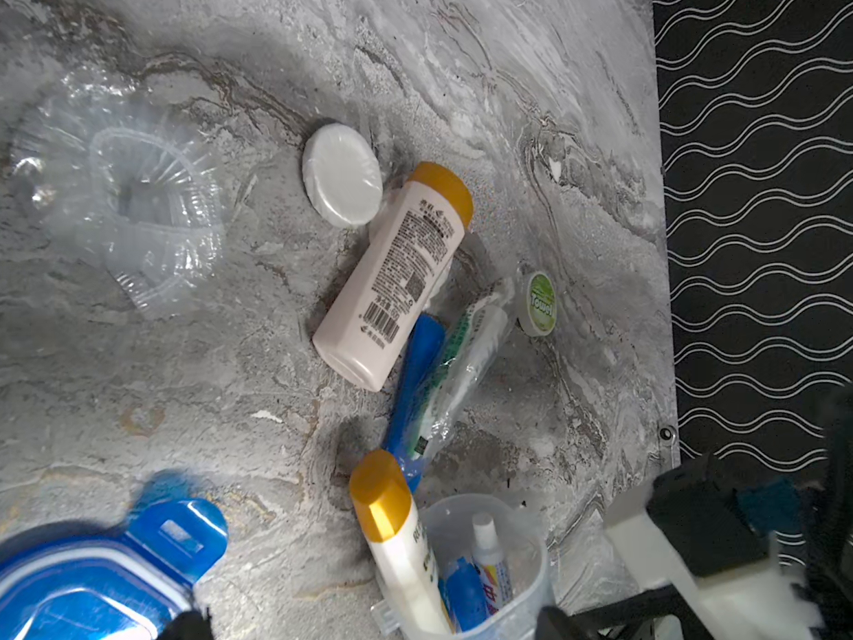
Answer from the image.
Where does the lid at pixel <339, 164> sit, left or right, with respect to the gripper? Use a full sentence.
Relative to the gripper, the lid at pixel <339, 164> is on the left.
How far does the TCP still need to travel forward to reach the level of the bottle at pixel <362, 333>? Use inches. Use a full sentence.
In the gripper's forward direction, the gap from the tips to the bottle at pixel <362, 333> measures 5.7 in.
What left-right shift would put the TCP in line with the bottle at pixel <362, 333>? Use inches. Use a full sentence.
The horizontal offset in the image from the tool tip to the bottle at pixel <362, 333> is 0.2 in left.
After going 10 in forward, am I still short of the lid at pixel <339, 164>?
nope
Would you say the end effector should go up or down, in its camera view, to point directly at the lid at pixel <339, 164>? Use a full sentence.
In the camera picture, the jaws need to travel toward the lid at pixel <339, 164> by going up.
